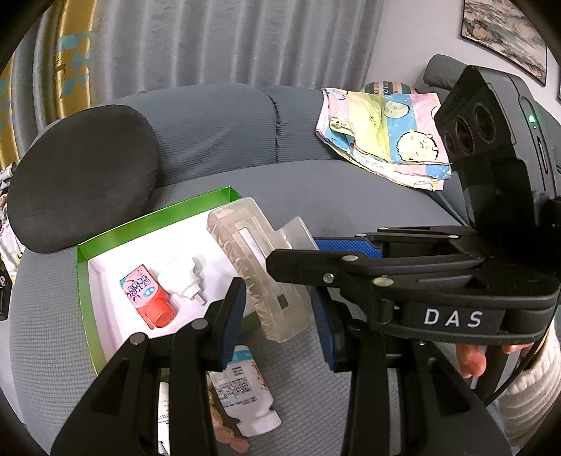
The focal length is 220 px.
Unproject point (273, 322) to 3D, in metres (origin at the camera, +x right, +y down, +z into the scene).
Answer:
(-0.005, 0.053, 0.113)

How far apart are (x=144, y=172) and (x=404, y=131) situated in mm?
739

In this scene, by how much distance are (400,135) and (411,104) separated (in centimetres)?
15.5

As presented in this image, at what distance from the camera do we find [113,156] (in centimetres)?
24.8

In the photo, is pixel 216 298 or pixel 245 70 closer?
pixel 216 298

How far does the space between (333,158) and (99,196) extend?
1.963 ft

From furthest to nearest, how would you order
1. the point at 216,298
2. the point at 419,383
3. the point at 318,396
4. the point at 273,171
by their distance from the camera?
the point at 273,171
the point at 216,298
the point at 318,396
the point at 419,383

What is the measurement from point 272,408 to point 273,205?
32.7cm

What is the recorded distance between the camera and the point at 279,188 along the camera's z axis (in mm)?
442

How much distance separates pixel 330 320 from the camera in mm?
76

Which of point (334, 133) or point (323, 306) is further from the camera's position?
point (334, 133)

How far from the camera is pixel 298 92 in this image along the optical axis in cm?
51.3

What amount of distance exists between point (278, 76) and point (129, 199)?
88.0 cm

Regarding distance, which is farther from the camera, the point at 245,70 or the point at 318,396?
the point at 245,70

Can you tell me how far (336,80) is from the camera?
3.095ft

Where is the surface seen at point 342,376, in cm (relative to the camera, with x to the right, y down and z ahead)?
(6.8, 16.5, 19.1)

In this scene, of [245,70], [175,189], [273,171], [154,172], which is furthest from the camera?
[245,70]

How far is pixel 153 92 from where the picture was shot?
36.1 centimetres

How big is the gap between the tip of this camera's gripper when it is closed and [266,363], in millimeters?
126

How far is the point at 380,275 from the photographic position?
70mm

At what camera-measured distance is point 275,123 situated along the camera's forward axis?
49.9 cm

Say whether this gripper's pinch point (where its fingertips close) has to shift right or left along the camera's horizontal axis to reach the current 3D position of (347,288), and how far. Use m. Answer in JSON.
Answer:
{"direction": "right", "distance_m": 0.027}

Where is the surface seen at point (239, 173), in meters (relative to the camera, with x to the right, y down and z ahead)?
(-0.094, -0.123, 0.463)

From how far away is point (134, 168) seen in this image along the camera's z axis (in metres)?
0.259

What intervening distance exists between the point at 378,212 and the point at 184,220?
39.0 cm

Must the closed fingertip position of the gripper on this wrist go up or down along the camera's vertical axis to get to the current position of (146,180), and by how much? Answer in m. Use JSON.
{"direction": "up", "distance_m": 0.107}

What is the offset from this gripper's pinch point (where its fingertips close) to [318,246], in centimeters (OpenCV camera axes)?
(2.5, -2.3, 0.9)
